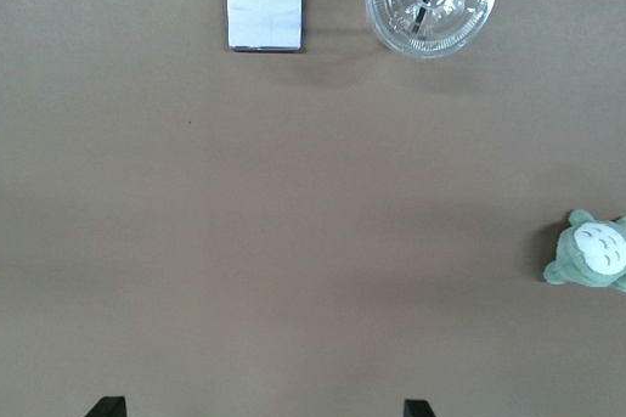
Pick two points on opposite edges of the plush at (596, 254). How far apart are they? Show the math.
Actual size ≈ 7.4 cm
Endpoints: (592, 286), (601, 222)
Size in the image = sqrt((601 - 592)^2 + (286 - 222)^2) = 65 px
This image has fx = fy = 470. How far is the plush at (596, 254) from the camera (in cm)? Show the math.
Distance = focal length * actual size / size in the image = 470 * 7.4 / 65 = 53.5 cm
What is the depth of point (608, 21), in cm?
49.6
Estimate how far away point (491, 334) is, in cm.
61.7
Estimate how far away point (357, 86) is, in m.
0.514
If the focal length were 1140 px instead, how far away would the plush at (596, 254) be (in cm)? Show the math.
Distance = focal length * actual size / size in the image = 1140 * 7.4 / 65 = 129.8 cm
